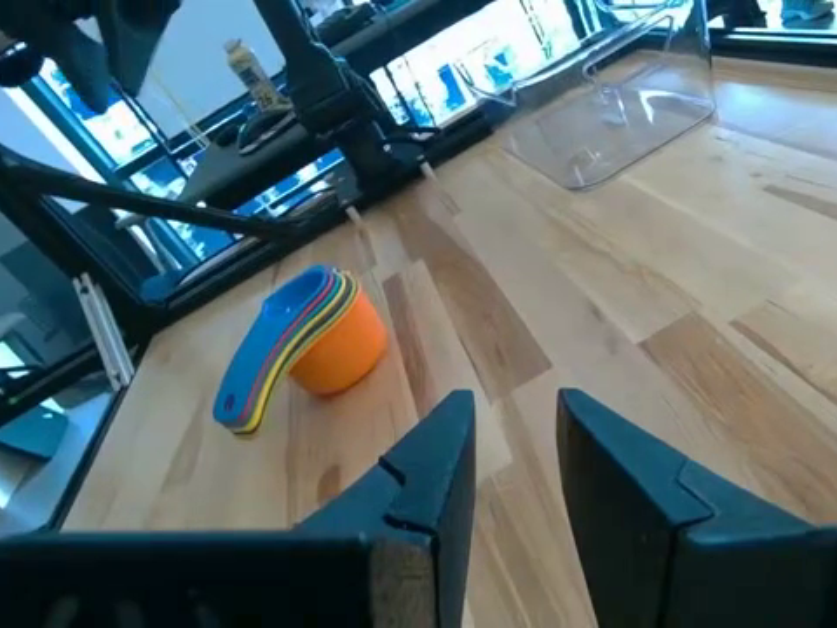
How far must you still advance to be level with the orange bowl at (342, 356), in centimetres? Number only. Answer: 26.8
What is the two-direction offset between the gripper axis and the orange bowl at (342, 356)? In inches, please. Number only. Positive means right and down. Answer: [-4.0, 4.3]
